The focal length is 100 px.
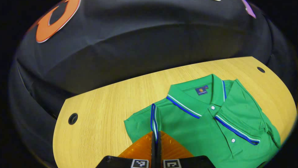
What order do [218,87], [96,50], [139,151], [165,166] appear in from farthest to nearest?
1. [96,50]
2. [218,87]
3. [139,151]
4. [165,166]

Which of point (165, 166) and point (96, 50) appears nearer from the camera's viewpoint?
point (165, 166)

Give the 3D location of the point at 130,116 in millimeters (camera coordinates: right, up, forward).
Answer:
(-45, -87, 219)

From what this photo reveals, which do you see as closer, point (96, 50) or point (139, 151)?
point (139, 151)

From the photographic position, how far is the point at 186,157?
0.201 feet

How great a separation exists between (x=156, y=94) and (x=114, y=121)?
13.9cm

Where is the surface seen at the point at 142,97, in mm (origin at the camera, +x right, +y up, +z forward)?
(-19, -40, 269)

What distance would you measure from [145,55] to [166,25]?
0.132m

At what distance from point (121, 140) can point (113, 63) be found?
0.859ft

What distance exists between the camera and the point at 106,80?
348 millimetres

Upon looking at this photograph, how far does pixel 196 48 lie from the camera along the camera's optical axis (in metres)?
0.309

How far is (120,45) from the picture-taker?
279mm

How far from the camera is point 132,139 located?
17.1cm

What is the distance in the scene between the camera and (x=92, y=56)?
0.927 ft

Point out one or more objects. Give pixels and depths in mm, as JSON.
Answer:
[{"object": "green polo shirt", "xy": [208, 128], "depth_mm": 148}, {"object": "light wooden table", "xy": [100, 125], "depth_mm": 214}]

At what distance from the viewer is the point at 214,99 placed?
19.3 cm

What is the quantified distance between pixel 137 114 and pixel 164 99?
81 mm

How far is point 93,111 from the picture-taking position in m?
0.260
